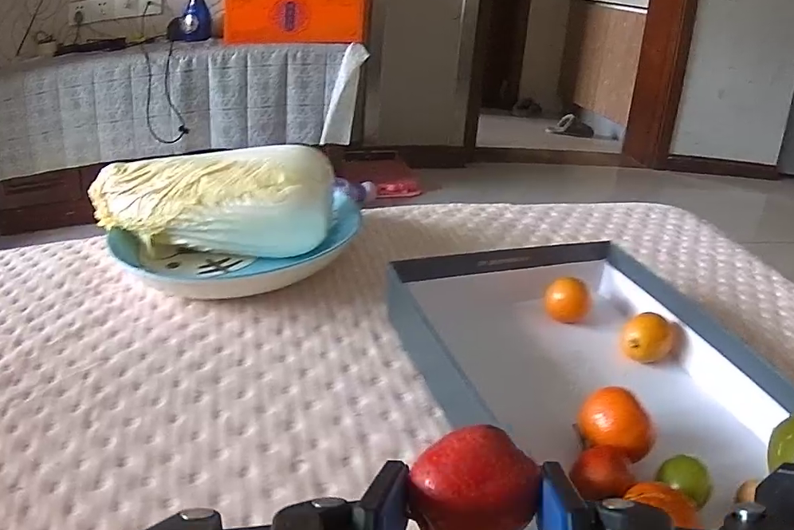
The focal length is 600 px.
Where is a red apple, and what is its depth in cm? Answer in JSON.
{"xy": [473, 486], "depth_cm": 13.6}
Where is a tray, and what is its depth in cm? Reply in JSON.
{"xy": [495, 360], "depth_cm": 35.3}
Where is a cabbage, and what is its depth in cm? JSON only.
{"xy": [265, 202], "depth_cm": 39.1}
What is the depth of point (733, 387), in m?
0.334
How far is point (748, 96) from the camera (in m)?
2.587
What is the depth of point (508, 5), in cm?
310.3
